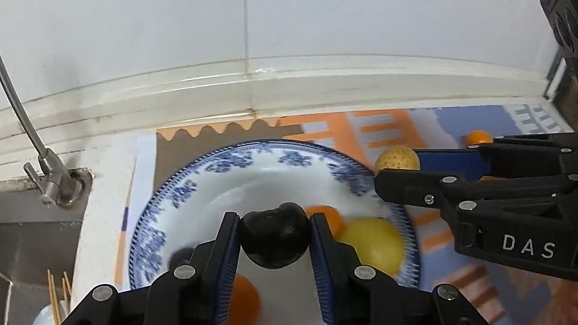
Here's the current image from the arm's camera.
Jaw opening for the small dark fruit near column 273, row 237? 2.9 centimetres
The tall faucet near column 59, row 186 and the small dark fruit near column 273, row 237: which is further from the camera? the tall faucet
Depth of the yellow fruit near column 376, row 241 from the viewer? 15.7 centimetres
